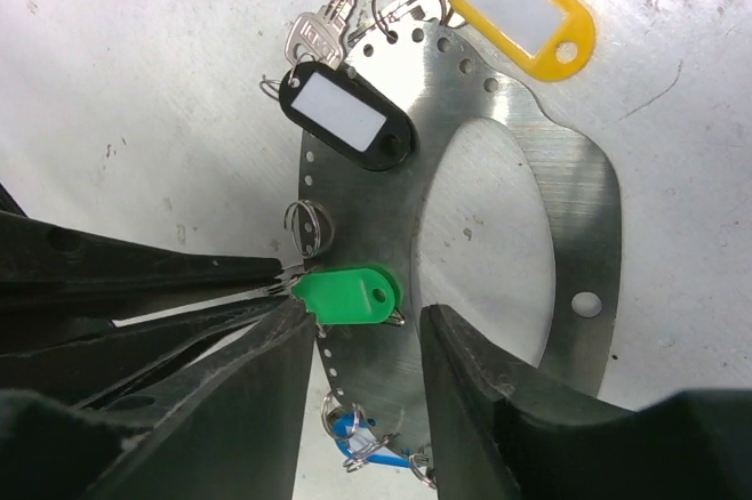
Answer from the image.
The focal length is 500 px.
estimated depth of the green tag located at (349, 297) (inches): 8
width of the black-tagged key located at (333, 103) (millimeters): 23
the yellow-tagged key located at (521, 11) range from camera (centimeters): 14
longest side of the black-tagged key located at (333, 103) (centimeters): 5
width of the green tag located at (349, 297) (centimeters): 2
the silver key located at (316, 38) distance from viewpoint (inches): 7
